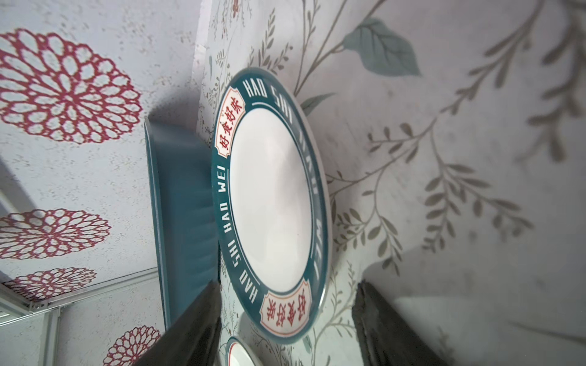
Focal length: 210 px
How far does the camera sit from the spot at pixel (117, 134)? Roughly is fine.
Looks like 14 in.
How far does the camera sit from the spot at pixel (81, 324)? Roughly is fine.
Looks like 27 in.
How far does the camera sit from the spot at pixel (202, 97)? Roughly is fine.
Looks like 12 in.
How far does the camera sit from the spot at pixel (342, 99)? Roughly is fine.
Looks like 4 in.
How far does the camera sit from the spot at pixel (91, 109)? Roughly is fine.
Looks like 13 in.
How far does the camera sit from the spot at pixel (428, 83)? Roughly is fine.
Looks like 3 in.
